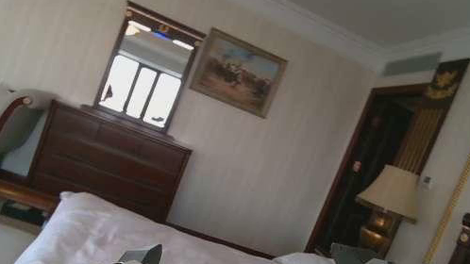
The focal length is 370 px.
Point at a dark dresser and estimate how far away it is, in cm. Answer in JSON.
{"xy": [104, 161], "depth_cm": 293.9}
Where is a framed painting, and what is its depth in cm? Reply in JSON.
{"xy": [237, 71], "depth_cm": 347.8}
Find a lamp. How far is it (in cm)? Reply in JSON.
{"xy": [391, 194], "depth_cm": 246.6}
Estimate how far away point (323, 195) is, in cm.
385.5
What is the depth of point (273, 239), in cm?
382.2
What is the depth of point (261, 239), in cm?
380.1
